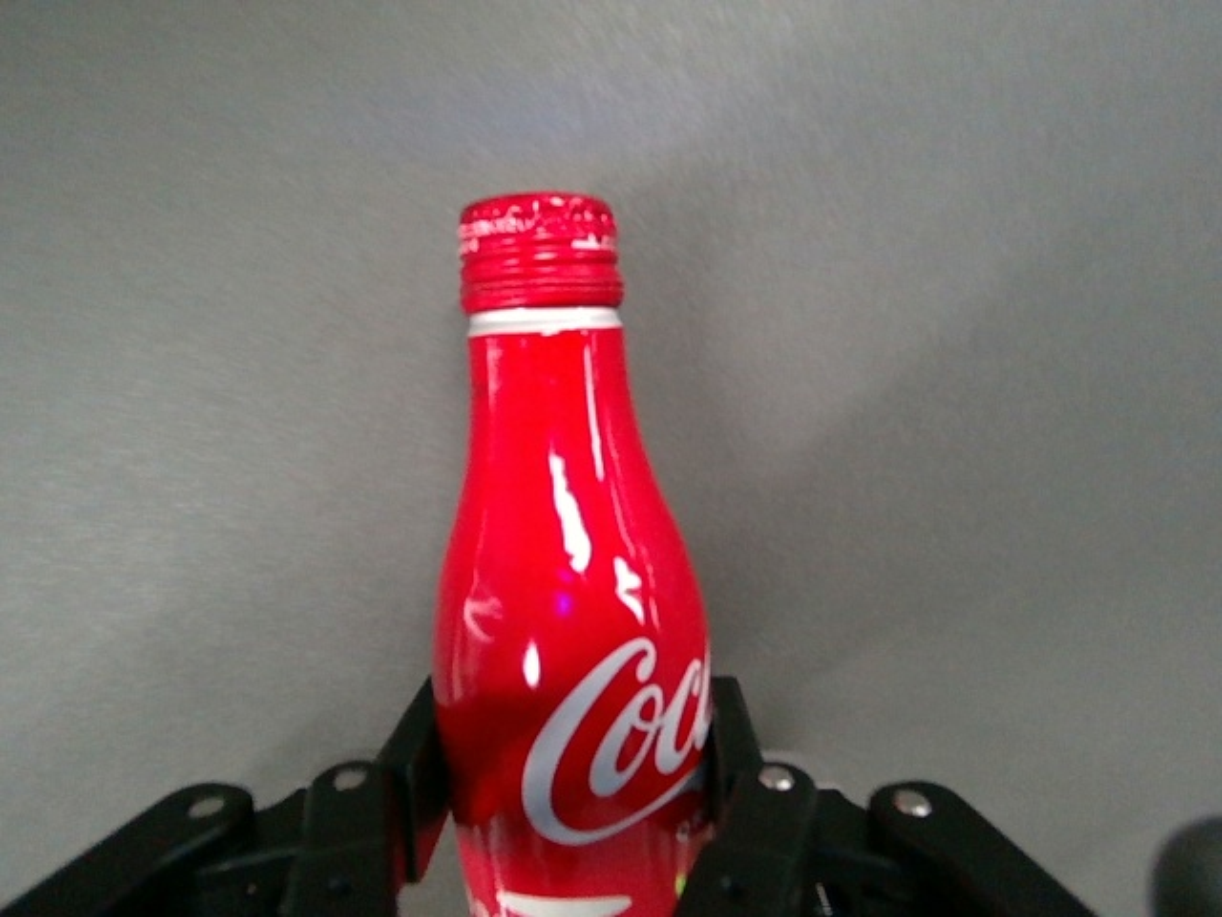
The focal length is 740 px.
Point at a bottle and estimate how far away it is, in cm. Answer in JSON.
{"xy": [569, 640], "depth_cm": 11.4}
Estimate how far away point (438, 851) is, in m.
0.17
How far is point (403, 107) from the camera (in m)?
0.15
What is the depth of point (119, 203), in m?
0.15
